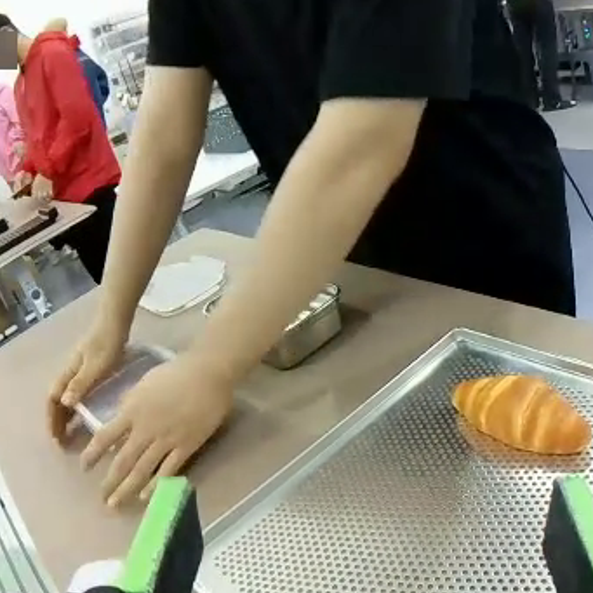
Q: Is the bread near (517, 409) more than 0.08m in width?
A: No
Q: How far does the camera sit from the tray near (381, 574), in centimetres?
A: 46.5cm
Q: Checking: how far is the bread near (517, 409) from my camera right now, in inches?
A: 20.8in
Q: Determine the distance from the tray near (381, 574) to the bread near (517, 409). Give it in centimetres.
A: 18.1cm
